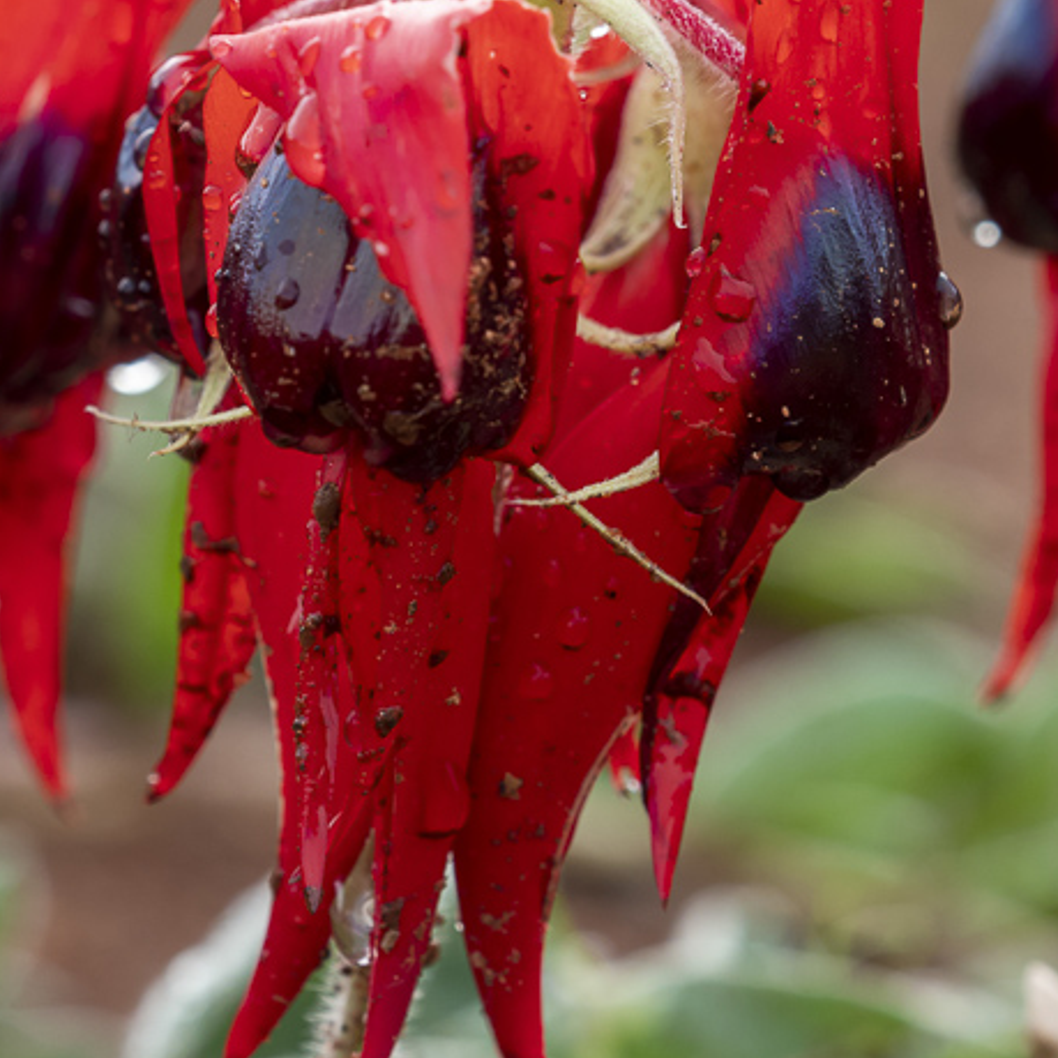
In three-dimensional space, how far apart are point (416, 144) and point (342, 611)? Round it.

1 inch

Any idea how far the red flower near (540, 307) is from point (628, 681)? Round it.

1 inch

what depth is the black bulbous flower part near (837, 337) at
Round it.

8 inches

What's the distance from my viewpoint to the red flower near (540, 307)? Round it.

8 inches

Depth estimate for point (529, 176), please. Round it.

8 inches

